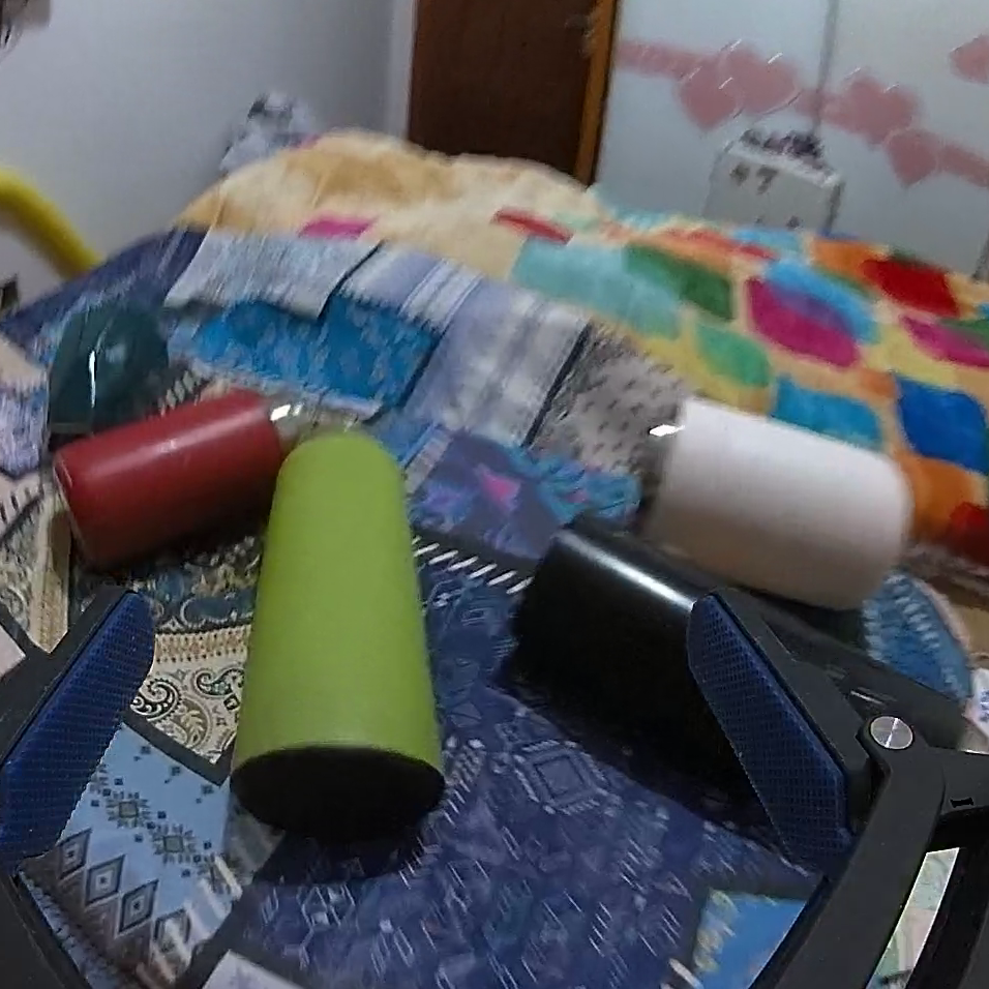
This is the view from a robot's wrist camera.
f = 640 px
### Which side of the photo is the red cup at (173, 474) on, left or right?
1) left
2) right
1

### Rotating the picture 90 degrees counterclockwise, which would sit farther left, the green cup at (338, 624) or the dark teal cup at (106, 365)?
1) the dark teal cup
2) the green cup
1

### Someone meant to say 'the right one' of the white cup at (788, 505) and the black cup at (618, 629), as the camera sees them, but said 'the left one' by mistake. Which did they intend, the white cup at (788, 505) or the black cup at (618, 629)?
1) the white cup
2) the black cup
1

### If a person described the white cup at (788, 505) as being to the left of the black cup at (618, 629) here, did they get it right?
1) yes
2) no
2

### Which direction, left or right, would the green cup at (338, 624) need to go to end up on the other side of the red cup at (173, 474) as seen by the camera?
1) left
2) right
1

